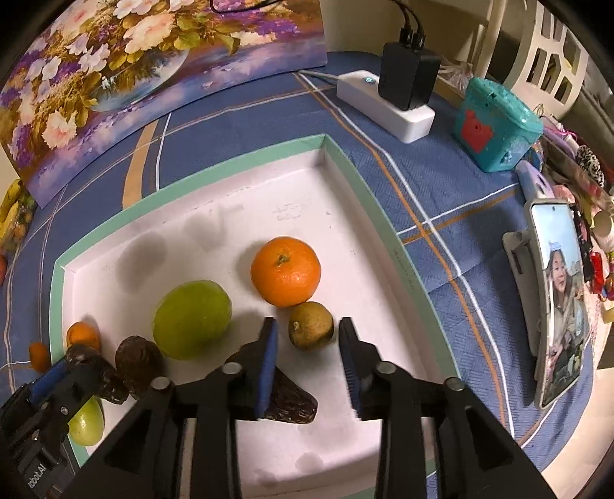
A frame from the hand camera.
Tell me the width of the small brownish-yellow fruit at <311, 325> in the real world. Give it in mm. 24 millimeters
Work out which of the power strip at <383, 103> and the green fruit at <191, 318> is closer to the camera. Closer: the green fruit
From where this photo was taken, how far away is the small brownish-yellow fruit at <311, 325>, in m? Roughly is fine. Around 0.11 meters.
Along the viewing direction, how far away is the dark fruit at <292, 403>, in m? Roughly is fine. It's about 0.10 meters away.
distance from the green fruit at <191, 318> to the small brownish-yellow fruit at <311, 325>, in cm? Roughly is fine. roughly 6 centimeters
